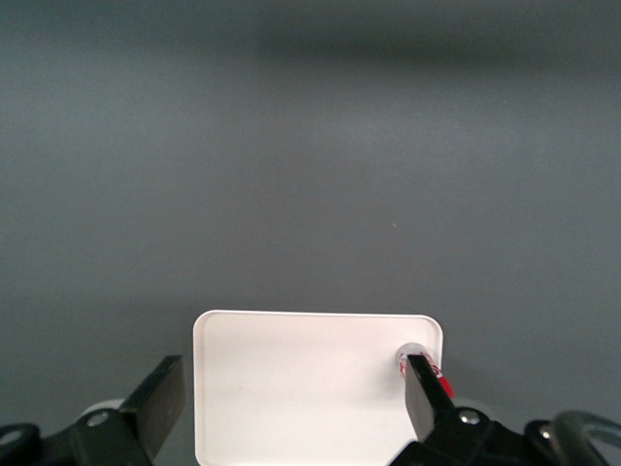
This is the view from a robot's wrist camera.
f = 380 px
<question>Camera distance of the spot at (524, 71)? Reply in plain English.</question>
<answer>The distance from the camera to the spot at (524, 71) is 21.3 inches.</answer>
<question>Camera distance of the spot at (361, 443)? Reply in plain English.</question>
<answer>The distance from the camera to the spot at (361, 443) is 23.2 inches.</answer>
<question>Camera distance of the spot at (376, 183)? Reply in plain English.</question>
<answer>The distance from the camera to the spot at (376, 183) is 21.8 inches.</answer>
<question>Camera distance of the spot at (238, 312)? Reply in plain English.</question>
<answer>The distance from the camera to the spot at (238, 312) is 22.3 inches.</answer>
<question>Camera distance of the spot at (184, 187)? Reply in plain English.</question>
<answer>The distance from the camera to the spot at (184, 187) is 21.7 inches.</answer>
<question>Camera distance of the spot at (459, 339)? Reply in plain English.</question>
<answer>The distance from the camera to the spot at (459, 339) is 22.8 inches.</answer>
